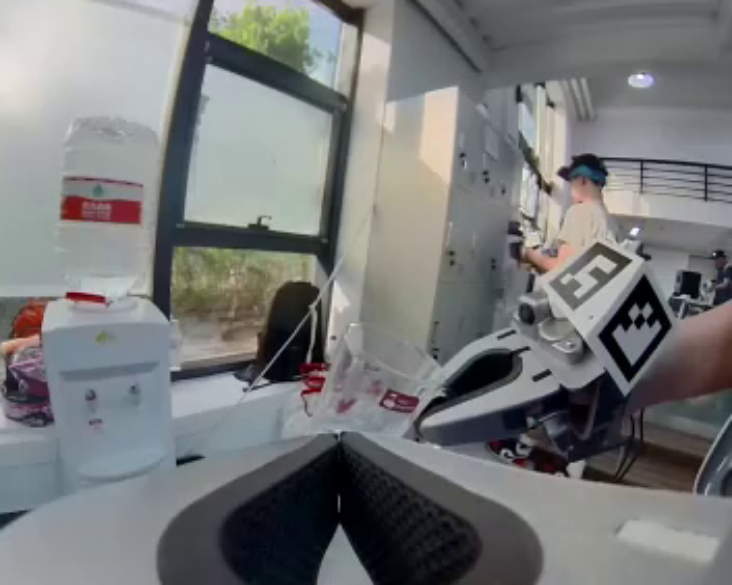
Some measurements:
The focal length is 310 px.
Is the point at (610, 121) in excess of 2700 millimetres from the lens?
Yes
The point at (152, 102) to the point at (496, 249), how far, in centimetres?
199.9 centimetres
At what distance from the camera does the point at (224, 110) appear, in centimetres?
123.2 centimetres
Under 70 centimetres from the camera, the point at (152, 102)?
No
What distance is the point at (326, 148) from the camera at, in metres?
1.727 metres
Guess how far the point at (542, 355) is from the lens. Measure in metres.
0.215 metres
